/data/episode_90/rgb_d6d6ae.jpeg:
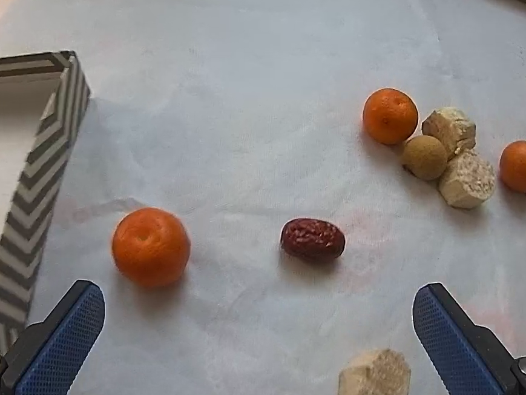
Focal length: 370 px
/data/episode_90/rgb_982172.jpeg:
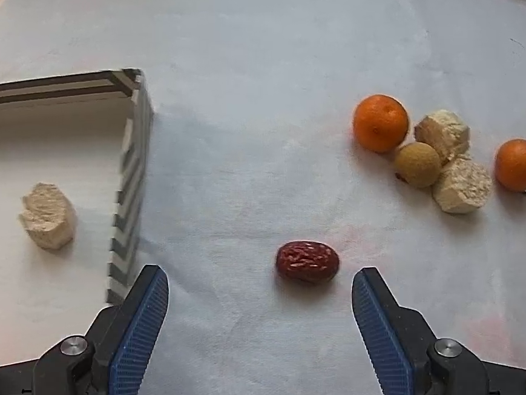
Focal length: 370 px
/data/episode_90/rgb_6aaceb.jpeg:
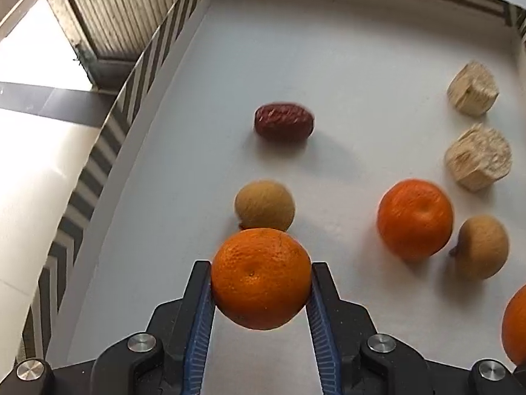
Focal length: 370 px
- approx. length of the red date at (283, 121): 2.9 centimeters
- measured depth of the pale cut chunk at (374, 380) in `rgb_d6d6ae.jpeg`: 12.6 centimeters
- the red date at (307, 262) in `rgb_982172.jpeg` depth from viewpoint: 15.9 centimeters
